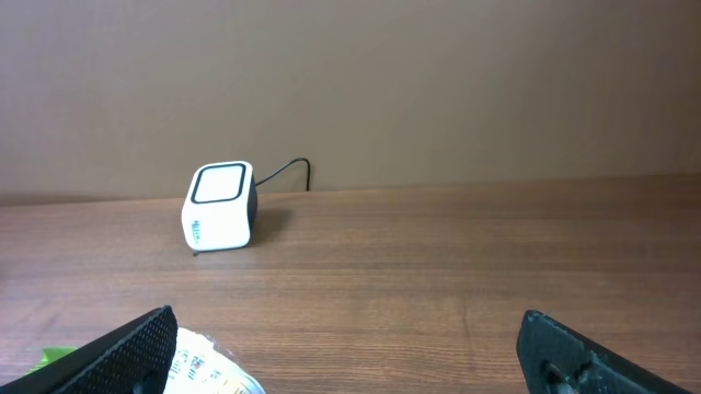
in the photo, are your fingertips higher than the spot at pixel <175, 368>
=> yes
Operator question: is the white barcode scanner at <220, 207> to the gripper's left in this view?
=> yes
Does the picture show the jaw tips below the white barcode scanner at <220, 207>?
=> yes
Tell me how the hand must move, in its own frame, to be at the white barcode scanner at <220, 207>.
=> left: 17.1 cm, then down: 13.9 cm, then forward: 35.1 cm
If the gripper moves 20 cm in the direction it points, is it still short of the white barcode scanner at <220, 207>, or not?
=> yes
